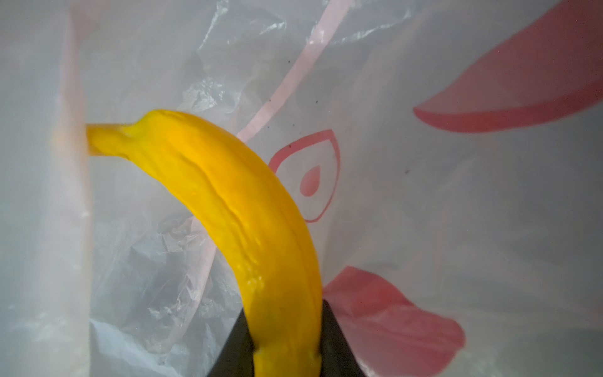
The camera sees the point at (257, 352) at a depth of 7 centimeters.
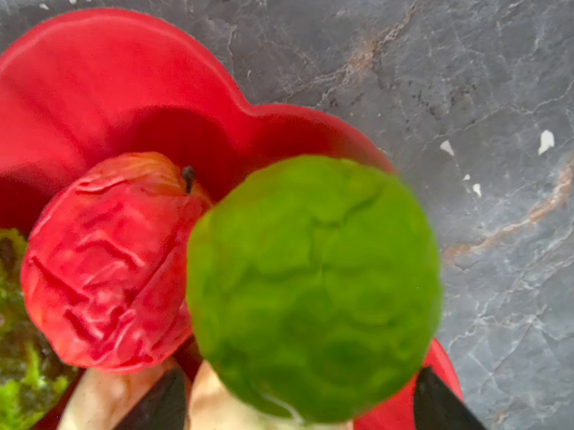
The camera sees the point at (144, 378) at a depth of 14 centimeters.
